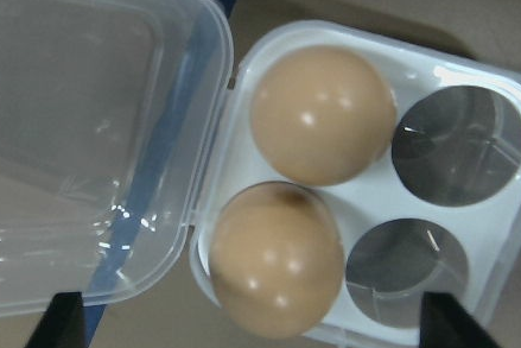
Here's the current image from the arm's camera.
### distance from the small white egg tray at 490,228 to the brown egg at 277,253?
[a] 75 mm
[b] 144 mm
[a] 75 mm

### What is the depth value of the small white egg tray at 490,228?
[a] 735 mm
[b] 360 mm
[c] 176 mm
[c] 176 mm

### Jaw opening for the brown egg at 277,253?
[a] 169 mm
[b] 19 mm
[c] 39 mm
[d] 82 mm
[c] 39 mm

